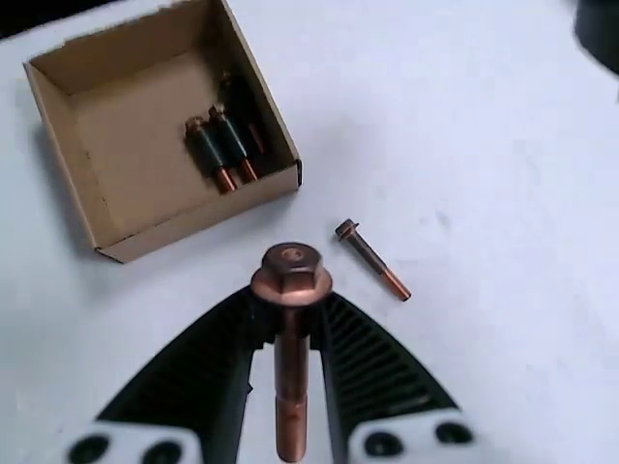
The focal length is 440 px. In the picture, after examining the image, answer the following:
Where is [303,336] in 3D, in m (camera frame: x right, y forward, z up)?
(-0.002, 0.116, -0.028)

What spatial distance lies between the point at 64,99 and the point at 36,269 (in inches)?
5.41

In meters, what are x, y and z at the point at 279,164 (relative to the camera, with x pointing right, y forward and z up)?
(-0.025, 0.351, 0.053)

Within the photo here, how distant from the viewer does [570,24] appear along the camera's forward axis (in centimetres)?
39.7

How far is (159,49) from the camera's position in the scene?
14.27 inches

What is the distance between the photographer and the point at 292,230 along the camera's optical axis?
34.5 cm

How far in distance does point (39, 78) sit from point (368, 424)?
0.349 metres

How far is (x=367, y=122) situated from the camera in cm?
37.0

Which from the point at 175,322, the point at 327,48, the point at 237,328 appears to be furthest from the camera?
the point at 327,48

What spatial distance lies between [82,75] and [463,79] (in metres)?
0.318

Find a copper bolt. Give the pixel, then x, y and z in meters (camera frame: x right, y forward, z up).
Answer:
(291, 280), at (-0.005, 0.113, -0.013)

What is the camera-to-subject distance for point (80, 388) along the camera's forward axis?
0.312 metres

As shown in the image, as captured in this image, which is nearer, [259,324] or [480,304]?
[259,324]

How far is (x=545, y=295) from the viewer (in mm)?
335

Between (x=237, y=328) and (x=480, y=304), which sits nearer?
(x=237, y=328)

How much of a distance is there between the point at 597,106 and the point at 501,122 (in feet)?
0.283

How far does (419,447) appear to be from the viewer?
7.3 cm

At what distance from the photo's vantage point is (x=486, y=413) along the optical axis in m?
0.311
